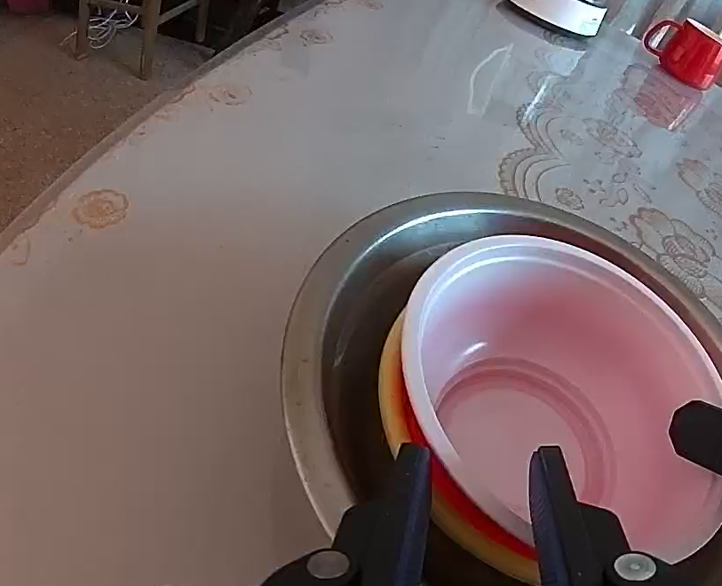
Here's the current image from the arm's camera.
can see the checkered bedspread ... 0
pixel <281, 506> distance from viewpoint ... 162 mm
depth at pixel <530, 409> ... 188 mm
depth margin the white bowl near <559, 371> over pixel <557, 576> ... 119 mm
